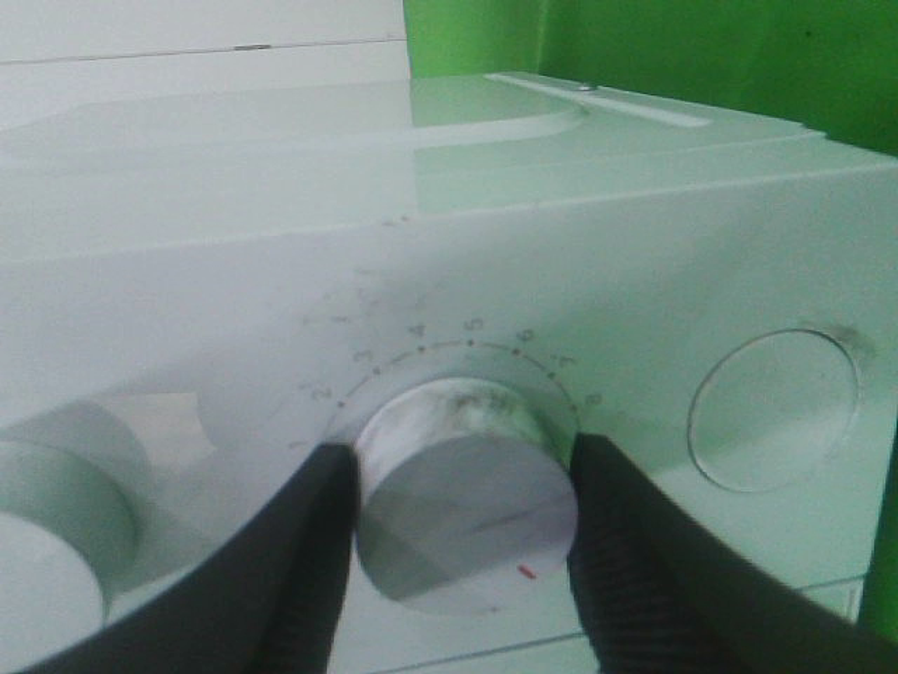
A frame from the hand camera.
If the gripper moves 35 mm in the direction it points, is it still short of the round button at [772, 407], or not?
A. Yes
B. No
B
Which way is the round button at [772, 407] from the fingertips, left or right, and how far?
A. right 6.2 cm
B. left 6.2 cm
A
